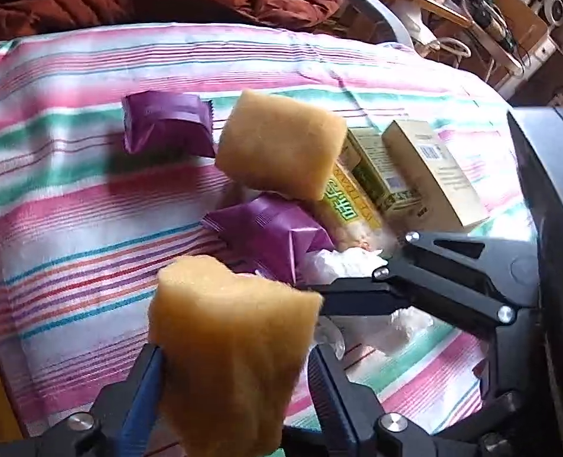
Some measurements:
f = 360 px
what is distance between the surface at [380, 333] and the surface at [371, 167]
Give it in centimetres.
12.3 cm

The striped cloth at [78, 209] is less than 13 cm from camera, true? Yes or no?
no

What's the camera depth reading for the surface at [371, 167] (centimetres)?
25.9 cm

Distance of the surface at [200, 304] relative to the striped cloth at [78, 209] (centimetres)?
12.2 cm

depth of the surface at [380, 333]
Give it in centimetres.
19.1 cm

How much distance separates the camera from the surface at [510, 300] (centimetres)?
13.0 cm

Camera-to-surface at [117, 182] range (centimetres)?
19.7 cm

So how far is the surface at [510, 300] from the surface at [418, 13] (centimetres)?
114.5 cm

